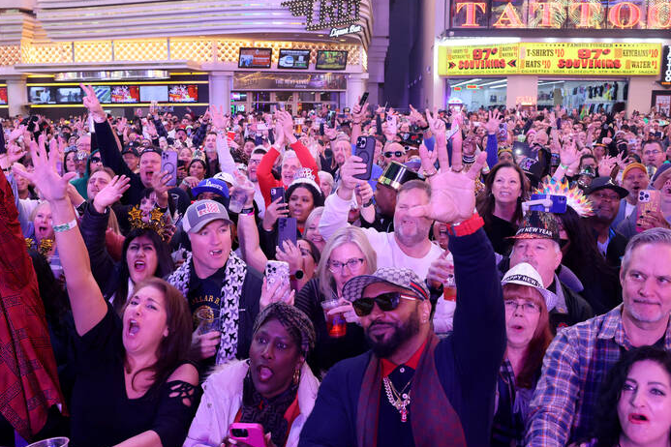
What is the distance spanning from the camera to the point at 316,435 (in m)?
2.06

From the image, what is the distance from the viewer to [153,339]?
2.45 metres

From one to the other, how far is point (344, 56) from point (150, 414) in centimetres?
2725

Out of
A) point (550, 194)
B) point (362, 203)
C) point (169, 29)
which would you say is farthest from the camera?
point (169, 29)

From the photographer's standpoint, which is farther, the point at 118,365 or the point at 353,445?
the point at 118,365

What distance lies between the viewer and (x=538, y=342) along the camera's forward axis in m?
2.52

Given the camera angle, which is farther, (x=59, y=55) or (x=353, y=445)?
(x=59, y=55)

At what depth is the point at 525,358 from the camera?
2.49 meters

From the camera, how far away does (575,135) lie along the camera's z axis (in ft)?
31.8

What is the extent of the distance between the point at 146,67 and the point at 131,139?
48.3 ft

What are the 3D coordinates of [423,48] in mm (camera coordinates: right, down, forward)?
(4957, -9841, 34831)

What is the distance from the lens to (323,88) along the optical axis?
28562 mm

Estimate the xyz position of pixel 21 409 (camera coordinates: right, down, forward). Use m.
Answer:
(-1.37, 0.82, 2.64)

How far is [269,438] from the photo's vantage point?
7.30 feet

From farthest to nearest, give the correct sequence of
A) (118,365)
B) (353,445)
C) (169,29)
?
(169,29) → (118,365) → (353,445)

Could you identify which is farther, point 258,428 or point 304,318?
point 304,318

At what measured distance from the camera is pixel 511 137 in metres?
12.0

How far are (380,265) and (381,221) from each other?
1719mm

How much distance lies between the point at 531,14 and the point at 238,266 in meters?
26.3

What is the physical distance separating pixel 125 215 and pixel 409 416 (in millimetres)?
3614

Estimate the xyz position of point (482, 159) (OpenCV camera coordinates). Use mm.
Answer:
(1669, -729, 7010)

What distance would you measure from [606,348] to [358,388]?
0.93m

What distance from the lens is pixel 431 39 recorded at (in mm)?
29839
